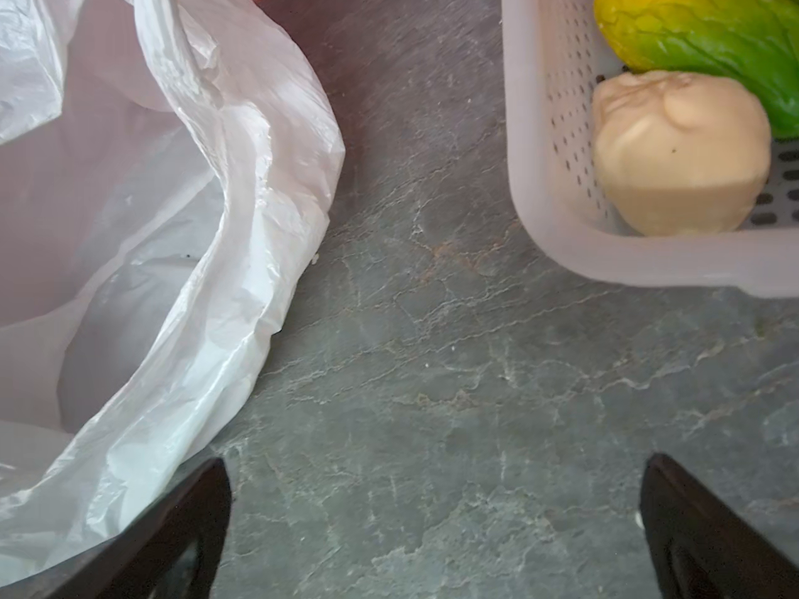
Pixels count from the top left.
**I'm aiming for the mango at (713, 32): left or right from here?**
Right

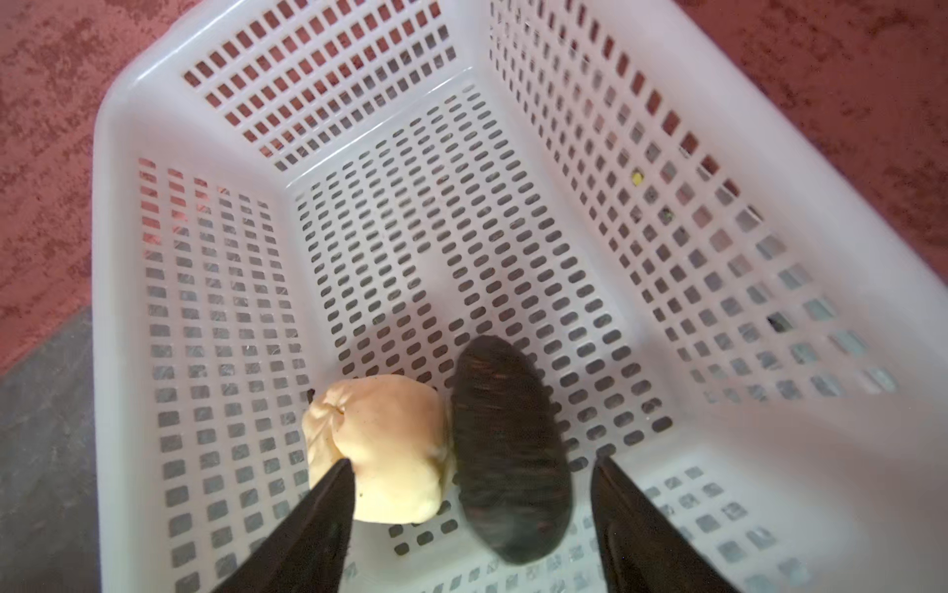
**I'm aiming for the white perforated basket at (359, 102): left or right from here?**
Left

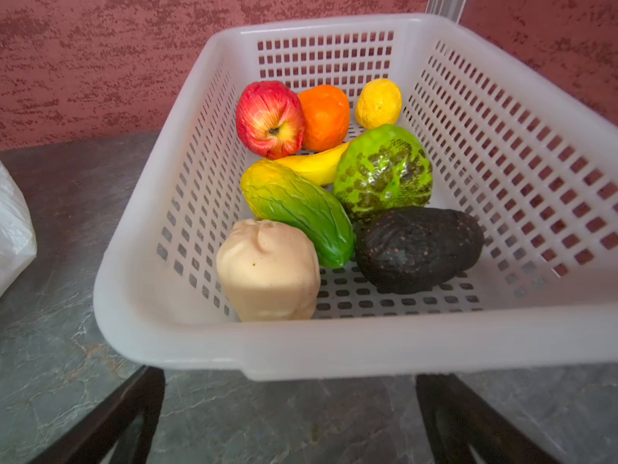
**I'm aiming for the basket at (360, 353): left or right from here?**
Right

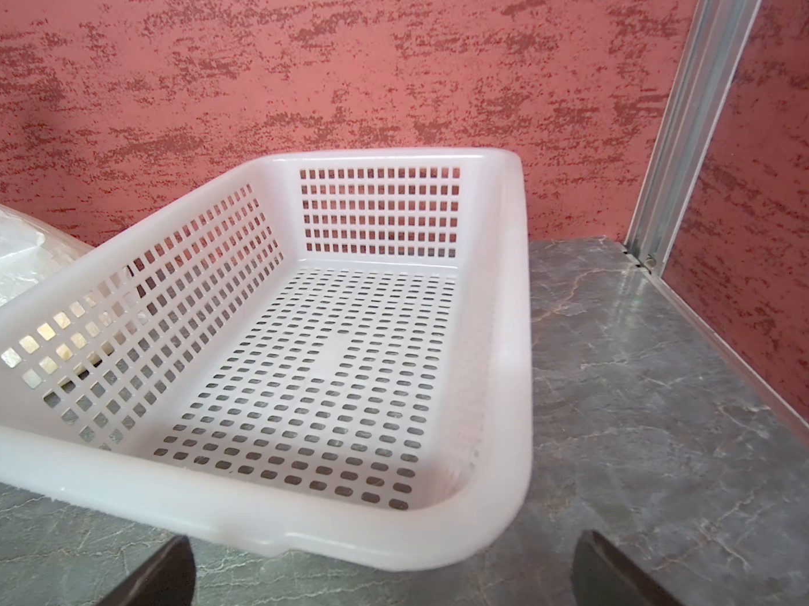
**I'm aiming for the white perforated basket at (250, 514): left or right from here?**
Left

